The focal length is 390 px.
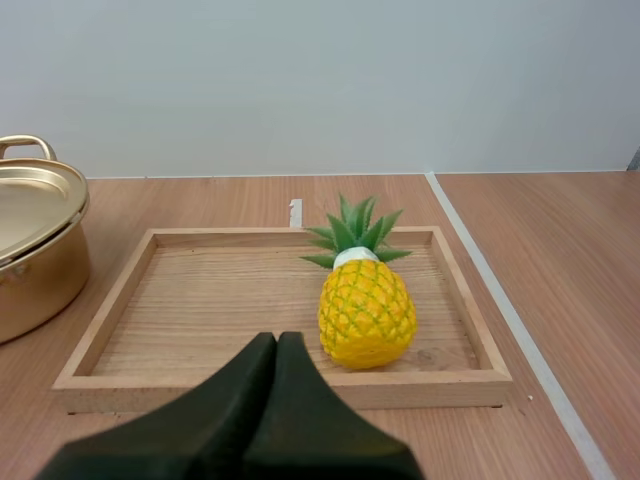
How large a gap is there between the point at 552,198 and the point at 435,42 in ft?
0.708

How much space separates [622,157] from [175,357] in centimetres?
55.5

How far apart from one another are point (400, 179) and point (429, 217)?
0.288 feet

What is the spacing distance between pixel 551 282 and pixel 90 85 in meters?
0.488

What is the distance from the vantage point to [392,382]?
0.219m

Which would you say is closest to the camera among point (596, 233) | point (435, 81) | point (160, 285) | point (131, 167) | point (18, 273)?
point (18, 273)

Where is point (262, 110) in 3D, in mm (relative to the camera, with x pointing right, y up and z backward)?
(-67, 148, -430)

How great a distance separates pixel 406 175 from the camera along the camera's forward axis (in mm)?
482

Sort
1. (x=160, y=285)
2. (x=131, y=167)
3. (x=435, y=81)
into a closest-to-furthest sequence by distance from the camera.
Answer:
1. (x=160, y=285)
2. (x=435, y=81)
3. (x=131, y=167)

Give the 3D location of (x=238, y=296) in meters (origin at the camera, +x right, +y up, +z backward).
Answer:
(-0.064, -0.040, -0.296)

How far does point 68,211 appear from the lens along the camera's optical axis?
0.274 m

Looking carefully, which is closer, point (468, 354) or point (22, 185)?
point (468, 354)

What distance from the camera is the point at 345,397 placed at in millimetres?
223

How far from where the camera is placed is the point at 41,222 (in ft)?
0.878

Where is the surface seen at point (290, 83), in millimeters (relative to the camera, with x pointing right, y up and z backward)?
(-34, 172, -413)

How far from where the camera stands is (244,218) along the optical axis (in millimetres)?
401

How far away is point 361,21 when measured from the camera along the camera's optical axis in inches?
14.84

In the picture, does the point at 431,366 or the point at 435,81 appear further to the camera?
the point at 435,81

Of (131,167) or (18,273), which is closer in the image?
(18,273)

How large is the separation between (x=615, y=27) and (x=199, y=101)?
43.6 centimetres

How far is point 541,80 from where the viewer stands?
1.371 ft

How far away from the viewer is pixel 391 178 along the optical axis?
474mm

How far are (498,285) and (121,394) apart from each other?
28.4cm
